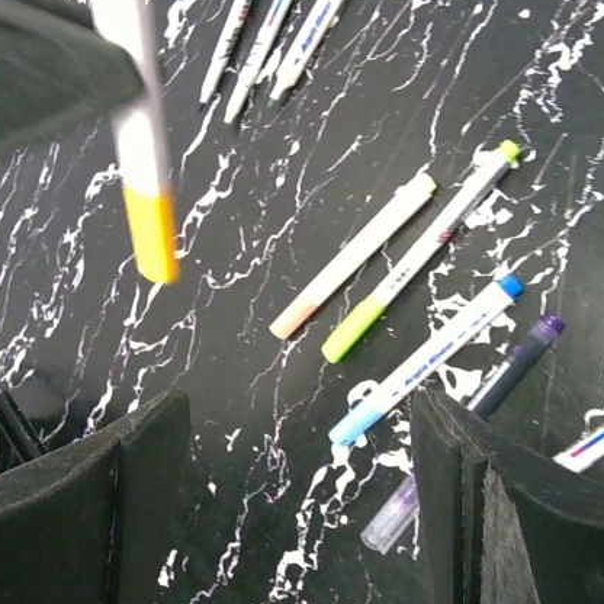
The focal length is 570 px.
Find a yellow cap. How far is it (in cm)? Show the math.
Position in the image: (150, 212)
Endpoints: (130, 236), (175, 231)
Size in pixels = √((175 − 130)² + (236 − 231)²) = 45 px
Actual size ≈ 1.4 cm
Depth = focal length × actual size / size in pixels = 570 × 1.4 / 45 = 17.7 cm
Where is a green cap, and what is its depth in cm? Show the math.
Position in the image: (363, 315)
Endpoints: (325, 358), (377, 300)
Size in pixels = √((377 − 325)² + (358 − 300)²) = 78 px
Actual size ≈ 4.1 cm
Depth = focal length × actual size / size in pixels = 570 × 4.1 / 78 = 30.0 cm
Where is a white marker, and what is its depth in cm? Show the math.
Position in the image: (408, 199)
Endpoints: (274, 333), (430, 177)
Size in pixels = √((430 − 274)² + (333 − 177)²) = 221 px
Actual size ≈ 12.2 cm
Depth = focal length × actual size / size in pixels = 570 × 12.2 / 221 = 31.5 cm
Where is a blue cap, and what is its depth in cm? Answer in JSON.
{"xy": [511, 286], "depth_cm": 25.8}
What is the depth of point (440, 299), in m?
0.286
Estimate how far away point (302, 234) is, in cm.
34.2
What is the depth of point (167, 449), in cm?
12.6
